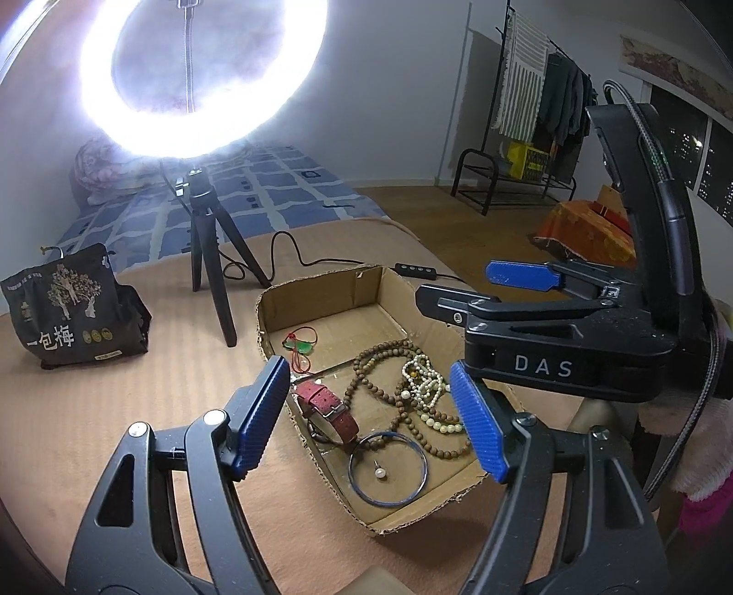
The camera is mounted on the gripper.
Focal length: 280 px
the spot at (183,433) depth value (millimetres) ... 65
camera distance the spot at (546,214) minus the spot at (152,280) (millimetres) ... 1592
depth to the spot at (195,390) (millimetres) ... 249
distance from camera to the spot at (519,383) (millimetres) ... 85
